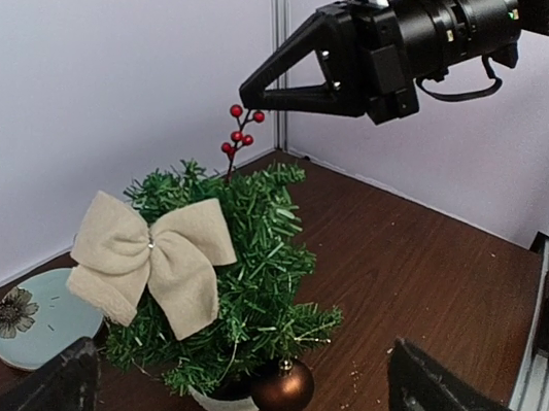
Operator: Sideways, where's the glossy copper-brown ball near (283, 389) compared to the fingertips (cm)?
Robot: 2.9 centimetres to the right.
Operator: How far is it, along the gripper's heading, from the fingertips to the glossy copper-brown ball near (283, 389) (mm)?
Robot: 72 millimetres.
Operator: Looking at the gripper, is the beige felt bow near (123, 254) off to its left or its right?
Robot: Left.
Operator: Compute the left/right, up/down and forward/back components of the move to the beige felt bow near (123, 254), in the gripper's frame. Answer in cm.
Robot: 6.8 centimetres to the left; 2.6 centimetres down; 8.9 centimetres forward.
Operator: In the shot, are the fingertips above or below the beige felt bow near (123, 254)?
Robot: Below.
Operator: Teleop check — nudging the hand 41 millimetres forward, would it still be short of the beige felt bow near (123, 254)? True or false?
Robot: True.
